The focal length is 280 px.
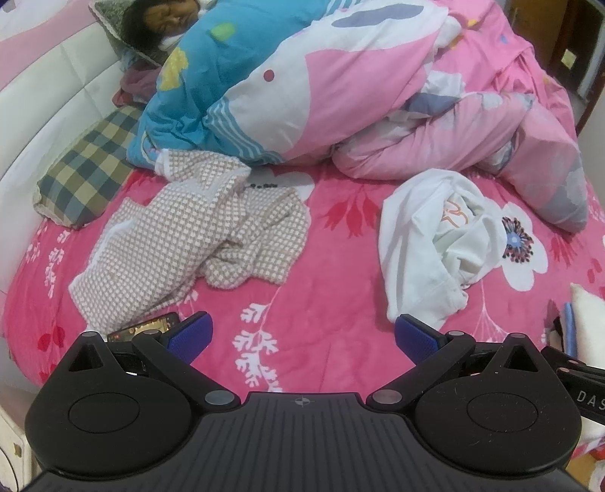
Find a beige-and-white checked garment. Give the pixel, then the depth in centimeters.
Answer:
(197,231), 41.4 centimeters

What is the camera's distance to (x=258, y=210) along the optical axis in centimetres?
52.2

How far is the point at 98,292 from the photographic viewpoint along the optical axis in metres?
0.410

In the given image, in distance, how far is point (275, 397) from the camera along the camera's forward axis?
0.061 metres

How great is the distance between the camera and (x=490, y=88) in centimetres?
56.3

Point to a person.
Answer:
(163, 22)

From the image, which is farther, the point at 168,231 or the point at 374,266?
the point at 374,266

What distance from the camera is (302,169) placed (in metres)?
0.611

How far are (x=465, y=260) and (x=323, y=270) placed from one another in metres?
0.248

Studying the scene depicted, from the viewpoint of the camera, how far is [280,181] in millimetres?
595

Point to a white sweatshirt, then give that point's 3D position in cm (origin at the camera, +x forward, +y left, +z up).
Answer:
[431, 242], at (40.1, -18.9, 1.3)

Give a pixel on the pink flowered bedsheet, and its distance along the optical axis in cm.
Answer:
[333, 287], 48.2 cm

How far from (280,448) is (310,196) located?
555mm

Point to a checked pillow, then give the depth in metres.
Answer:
(87,170), 0.555 metres

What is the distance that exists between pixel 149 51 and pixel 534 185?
3.861 feet

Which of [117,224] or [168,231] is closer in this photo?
[168,231]

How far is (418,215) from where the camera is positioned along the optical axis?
42.0 centimetres

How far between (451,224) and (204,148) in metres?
0.509

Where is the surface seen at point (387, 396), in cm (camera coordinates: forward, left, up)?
(6.1, -2.0, -3.6)

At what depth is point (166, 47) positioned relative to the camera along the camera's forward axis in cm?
58.3

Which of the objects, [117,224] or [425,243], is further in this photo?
[117,224]

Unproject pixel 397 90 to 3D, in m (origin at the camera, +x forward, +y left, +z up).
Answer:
(0.433, -0.163, 0.290)
